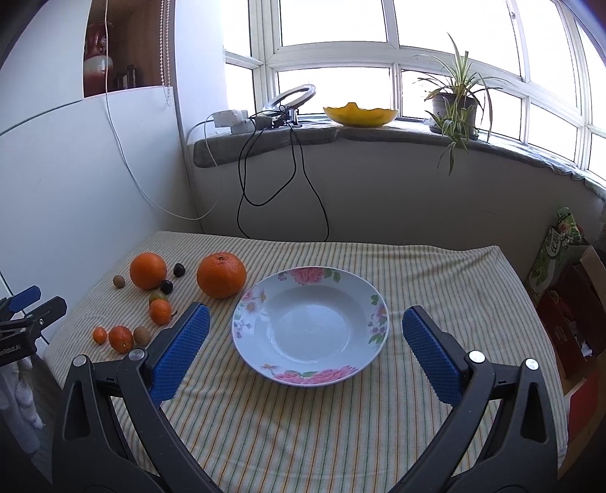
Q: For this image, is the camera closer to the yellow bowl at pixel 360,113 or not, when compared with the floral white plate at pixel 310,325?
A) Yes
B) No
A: B
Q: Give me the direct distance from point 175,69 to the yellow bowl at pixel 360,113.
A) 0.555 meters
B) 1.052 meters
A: A
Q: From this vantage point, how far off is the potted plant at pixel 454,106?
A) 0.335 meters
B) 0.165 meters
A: A
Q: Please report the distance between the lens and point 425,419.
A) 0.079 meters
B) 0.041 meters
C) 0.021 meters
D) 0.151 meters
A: D
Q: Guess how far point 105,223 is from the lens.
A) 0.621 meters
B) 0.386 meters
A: B
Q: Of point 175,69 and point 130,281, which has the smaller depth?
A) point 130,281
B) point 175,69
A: A
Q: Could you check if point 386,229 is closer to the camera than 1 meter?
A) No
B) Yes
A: B
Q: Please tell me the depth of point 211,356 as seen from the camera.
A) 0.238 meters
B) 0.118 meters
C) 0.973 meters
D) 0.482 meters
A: A
